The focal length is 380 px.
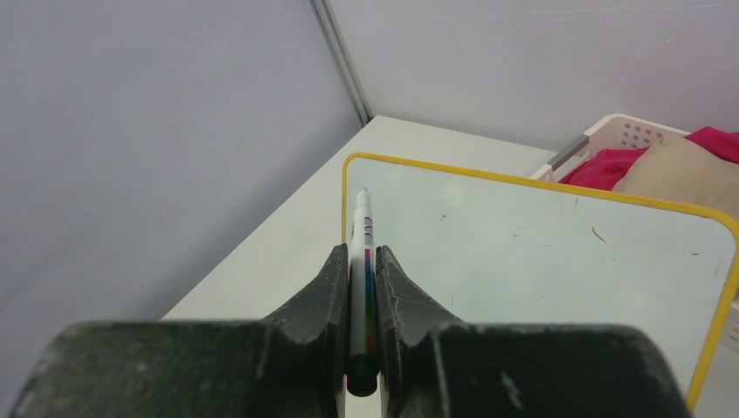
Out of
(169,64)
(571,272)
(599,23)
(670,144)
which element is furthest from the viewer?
(169,64)

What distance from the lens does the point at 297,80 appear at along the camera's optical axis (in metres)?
0.817

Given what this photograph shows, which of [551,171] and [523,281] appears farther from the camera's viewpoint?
[551,171]

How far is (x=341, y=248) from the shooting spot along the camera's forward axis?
14.1 cm

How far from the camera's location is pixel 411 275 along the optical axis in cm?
40.4

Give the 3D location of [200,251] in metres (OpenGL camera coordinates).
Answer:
(-0.344, -0.084, -0.775)

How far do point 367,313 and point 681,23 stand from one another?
0.555 meters

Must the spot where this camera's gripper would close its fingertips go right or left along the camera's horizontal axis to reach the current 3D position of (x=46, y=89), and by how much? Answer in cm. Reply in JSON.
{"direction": "left", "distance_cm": 45.4}

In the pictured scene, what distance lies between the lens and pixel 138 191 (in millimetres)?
656

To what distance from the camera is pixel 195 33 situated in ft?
2.116

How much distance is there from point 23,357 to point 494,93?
910mm

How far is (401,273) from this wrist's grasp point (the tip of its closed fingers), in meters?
0.039

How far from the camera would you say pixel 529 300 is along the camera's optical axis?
32.5 centimetres

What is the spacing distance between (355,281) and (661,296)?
25.4 centimetres

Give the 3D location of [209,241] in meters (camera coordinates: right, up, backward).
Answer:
(-0.330, -0.065, -0.784)

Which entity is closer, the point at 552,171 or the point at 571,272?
the point at 571,272

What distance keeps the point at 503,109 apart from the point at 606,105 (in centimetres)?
16.9

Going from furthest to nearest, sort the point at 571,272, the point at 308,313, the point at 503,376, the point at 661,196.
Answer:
the point at 661,196 > the point at 571,272 > the point at 308,313 > the point at 503,376

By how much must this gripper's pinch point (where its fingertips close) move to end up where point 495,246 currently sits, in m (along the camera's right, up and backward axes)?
(0.116, -0.016, -0.186)

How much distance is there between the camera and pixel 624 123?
0.551 metres

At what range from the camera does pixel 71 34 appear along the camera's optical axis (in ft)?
1.739

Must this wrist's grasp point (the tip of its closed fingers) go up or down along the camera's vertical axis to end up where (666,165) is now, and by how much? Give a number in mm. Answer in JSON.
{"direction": "up", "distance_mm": 68}

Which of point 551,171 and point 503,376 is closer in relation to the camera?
point 503,376

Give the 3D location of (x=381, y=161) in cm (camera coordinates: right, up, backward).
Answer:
(1.5, 5.2, -40.3)

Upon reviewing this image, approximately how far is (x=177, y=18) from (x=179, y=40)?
3.3cm

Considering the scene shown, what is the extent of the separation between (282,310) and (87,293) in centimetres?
74.1

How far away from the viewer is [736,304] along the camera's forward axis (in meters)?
0.346
